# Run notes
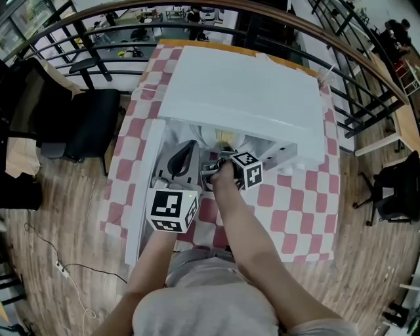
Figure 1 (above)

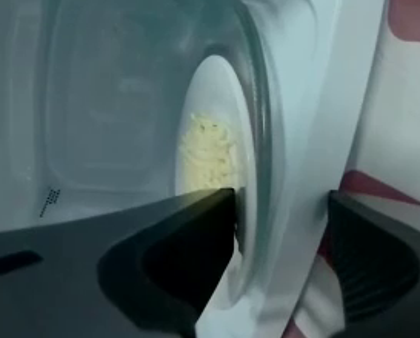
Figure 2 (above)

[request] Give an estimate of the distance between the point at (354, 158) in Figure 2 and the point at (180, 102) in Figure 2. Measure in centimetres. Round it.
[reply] 25
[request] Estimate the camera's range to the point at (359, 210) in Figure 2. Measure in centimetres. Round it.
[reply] 7
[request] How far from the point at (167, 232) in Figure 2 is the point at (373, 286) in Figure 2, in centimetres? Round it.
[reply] 7
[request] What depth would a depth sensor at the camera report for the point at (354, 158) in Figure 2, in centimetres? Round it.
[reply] 11
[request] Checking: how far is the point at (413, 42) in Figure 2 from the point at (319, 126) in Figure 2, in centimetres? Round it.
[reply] 6
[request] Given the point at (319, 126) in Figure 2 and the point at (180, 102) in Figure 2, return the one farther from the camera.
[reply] point at (180, 102) in Figure 2
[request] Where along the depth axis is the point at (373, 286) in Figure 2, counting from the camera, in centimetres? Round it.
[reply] 7
